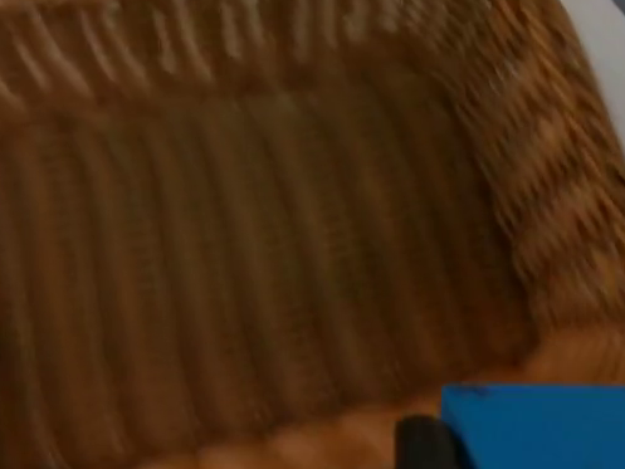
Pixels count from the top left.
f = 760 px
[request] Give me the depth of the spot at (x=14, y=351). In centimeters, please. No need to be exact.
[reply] ~28 cm
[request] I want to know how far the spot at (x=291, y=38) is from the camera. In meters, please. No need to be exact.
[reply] ~0.31 m
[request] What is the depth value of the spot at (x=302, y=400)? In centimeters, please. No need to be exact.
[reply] ~29 cm
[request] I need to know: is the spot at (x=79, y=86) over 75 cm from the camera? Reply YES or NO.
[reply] NO
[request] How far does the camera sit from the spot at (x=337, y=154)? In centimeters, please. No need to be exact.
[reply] ~32 cm
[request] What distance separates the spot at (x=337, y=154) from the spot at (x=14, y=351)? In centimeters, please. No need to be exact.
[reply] ~15 cm
